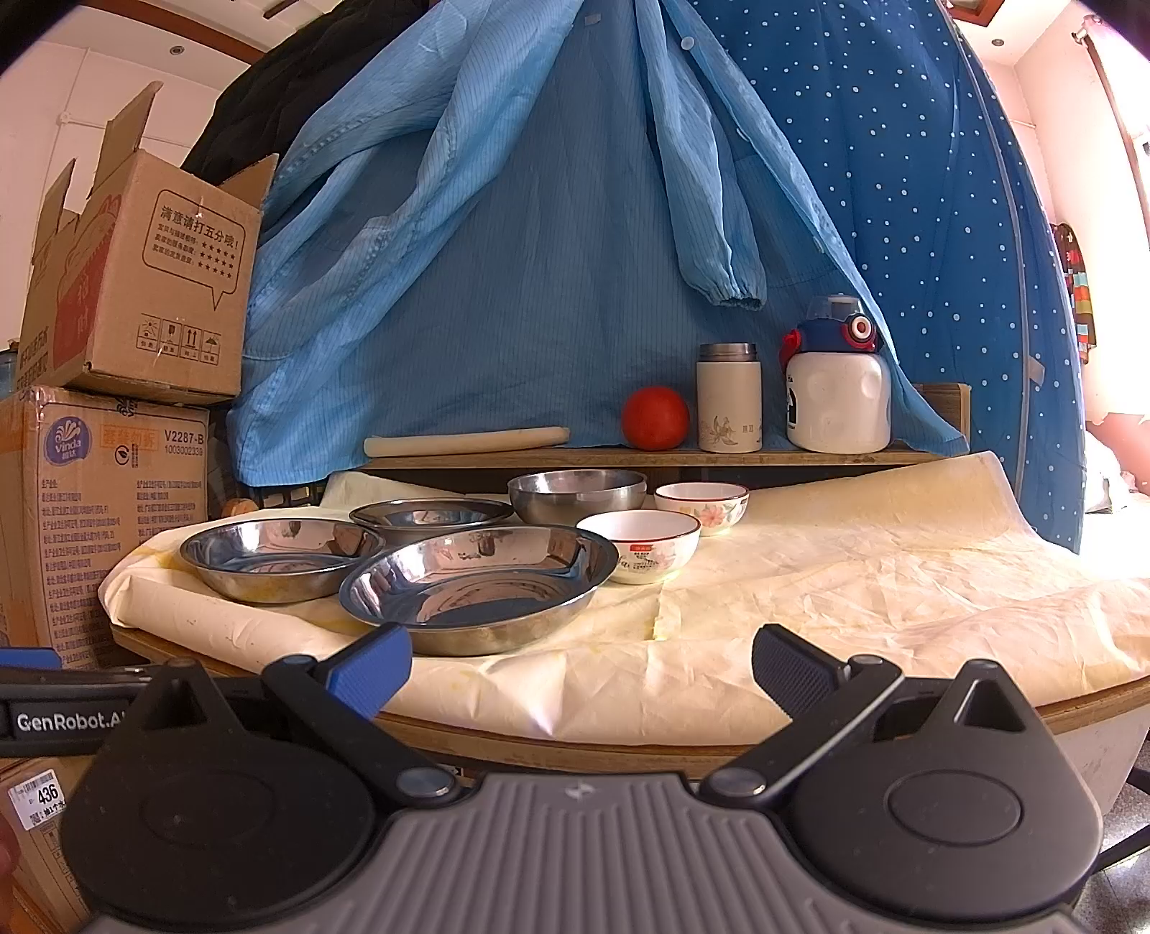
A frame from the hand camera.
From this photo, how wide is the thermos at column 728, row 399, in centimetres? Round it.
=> ~7 centimetres
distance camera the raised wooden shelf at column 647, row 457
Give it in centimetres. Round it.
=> ~53 centimetres
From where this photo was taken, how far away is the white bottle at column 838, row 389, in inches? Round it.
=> ~18 inches
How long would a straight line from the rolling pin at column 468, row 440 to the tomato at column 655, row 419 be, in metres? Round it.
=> ~0.20 metres
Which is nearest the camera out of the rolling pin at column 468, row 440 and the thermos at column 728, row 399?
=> The thermos
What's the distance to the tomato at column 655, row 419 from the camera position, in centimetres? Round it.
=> ~53 centimetres
